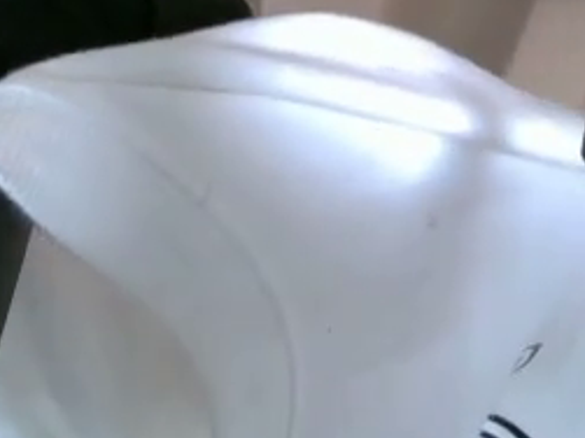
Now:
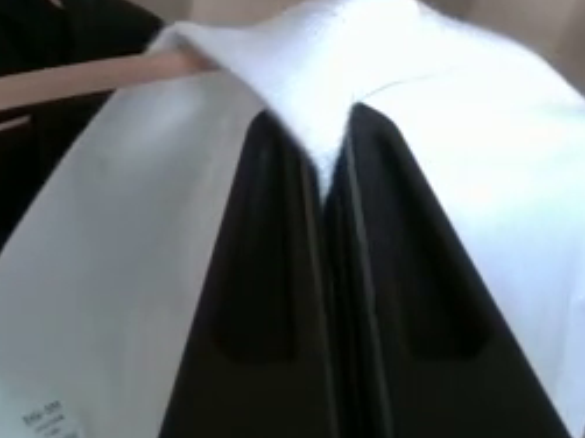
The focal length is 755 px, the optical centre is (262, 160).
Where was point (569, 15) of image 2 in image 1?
out of view
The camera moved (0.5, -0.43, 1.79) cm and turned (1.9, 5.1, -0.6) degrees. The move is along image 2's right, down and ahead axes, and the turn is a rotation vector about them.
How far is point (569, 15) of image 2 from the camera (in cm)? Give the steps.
In image 1: out of view, so can't triangulate
Estimated depth ≈ 56.5 cm
